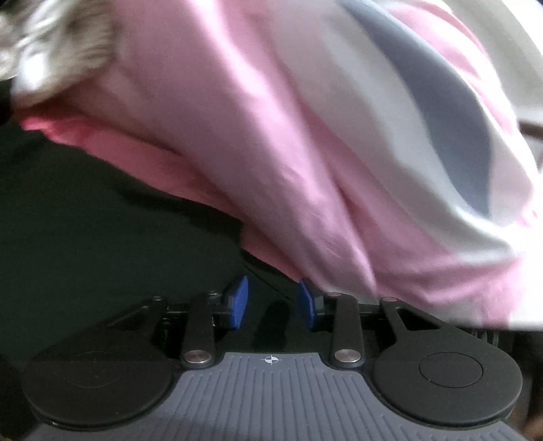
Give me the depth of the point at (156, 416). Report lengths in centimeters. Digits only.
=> 3.9
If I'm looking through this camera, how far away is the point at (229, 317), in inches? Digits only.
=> 3.8
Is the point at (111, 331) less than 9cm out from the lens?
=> Yes.
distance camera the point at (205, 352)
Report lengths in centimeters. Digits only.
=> 6.4
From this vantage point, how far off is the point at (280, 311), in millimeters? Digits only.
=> 154
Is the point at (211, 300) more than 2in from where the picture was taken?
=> Yes.
